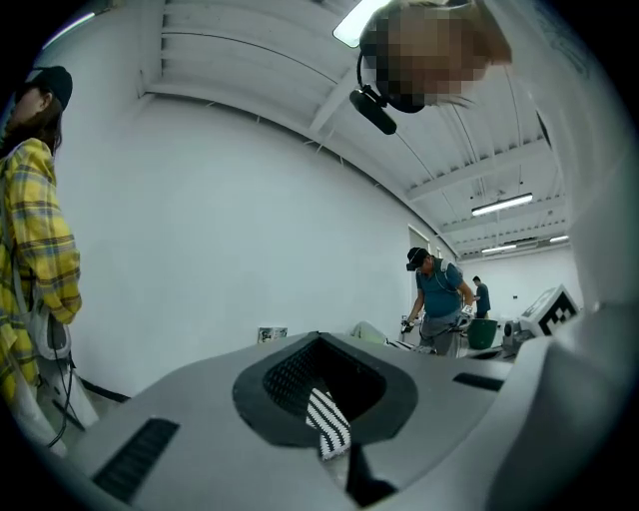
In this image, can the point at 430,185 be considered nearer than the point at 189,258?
No

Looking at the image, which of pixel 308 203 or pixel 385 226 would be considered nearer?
pixel 308 203

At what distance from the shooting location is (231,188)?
1.003 m

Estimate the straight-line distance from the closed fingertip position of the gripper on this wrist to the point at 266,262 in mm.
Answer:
1044

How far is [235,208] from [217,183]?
0.253 meters

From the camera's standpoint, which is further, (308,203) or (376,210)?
(376,210)

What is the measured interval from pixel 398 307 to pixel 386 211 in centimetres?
143.6

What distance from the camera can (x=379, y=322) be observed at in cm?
163.6

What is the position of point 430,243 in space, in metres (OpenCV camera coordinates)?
(2.796, -0.323, 3.299)

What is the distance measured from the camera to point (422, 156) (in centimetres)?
155.5

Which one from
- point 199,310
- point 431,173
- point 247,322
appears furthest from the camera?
point 431,173

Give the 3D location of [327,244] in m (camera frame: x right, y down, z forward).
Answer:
(0.075, -0.111, 1.410)

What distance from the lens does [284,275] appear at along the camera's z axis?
112.7cm

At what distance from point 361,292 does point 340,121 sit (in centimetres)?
189.8

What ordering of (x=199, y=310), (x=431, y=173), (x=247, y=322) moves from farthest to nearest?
(x=431, y=173) → (x=247, y=322) → (x=199, y=310)

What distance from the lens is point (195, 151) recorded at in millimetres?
856

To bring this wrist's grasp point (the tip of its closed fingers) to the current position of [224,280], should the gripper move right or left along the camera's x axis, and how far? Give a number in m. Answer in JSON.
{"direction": "left", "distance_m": 0.641}

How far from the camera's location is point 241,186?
104.7cm

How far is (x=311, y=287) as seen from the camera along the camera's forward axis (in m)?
1.230

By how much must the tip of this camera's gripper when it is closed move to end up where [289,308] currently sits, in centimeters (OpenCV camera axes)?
(-24.3, 35.1, 98.6)

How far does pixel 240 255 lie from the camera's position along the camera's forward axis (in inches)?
38.46

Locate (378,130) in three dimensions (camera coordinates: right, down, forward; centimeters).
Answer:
(66.9, -143.2, 135.5)

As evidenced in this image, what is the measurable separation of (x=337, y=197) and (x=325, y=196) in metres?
0.170

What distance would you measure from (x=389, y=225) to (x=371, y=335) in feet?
5.371

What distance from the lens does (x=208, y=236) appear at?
0.872 meters

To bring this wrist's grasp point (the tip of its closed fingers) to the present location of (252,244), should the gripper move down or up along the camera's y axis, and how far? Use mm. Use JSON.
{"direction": "up", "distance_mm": 139}

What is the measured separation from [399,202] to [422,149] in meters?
1.104
